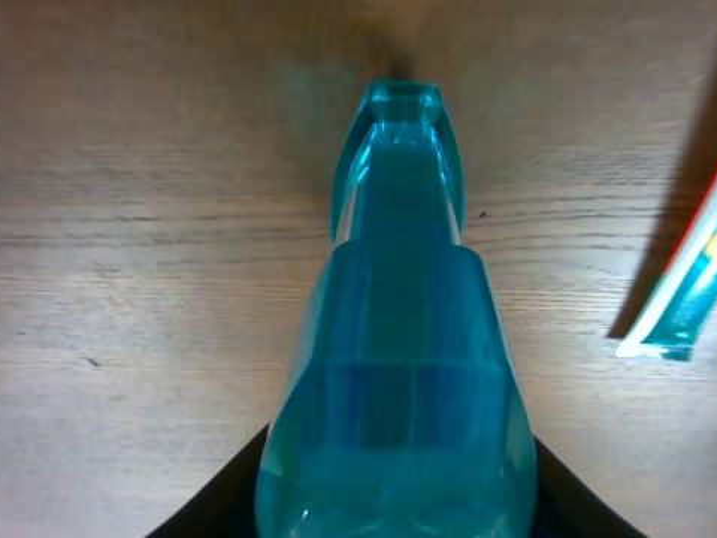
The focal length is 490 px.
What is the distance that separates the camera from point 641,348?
211 mm

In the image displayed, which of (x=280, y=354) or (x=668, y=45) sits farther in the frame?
(x=280, y=354)

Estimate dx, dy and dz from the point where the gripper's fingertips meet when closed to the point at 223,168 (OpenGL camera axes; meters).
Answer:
(-0.057, 0.072, -0.092)

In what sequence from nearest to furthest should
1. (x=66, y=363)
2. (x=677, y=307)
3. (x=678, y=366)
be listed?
(x=677, y=307)
(x=678, y=366)
(x=66, y=363)

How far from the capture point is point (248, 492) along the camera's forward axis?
6.7 cm

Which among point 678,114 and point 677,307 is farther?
point 677,307

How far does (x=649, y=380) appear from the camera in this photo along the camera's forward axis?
0.762 feet

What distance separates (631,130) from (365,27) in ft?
0.330

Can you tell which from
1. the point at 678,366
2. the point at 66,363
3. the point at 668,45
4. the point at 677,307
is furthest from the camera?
the point at 66,363

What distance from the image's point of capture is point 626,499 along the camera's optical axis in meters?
0.288

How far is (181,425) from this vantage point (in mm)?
272

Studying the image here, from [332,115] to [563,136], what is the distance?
84 millimetres

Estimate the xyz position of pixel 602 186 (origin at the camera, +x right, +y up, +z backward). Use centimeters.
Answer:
(9.4, 3.2, -17.9)

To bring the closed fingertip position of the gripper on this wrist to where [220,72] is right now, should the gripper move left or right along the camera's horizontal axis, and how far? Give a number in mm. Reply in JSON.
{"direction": "left", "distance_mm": 53}

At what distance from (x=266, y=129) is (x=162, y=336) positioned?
0.385ft

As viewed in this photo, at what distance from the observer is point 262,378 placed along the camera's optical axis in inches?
9.74

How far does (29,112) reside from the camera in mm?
182

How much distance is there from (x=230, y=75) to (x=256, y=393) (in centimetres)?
15.6

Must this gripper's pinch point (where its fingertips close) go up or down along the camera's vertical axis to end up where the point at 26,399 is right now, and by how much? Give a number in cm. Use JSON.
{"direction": "down", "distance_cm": 3.5}

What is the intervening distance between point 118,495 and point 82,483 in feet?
0.072

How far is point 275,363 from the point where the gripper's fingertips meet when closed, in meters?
0.154

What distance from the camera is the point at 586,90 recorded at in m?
0.161

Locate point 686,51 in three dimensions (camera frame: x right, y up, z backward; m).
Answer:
(0.109, 0.072, -0.151)

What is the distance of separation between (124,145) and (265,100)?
57 millimetres

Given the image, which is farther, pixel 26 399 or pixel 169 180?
pixel 26 399

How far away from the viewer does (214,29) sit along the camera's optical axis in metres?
0.161

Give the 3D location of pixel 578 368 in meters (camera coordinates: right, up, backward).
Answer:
(0.109, -0.049, -0.230)
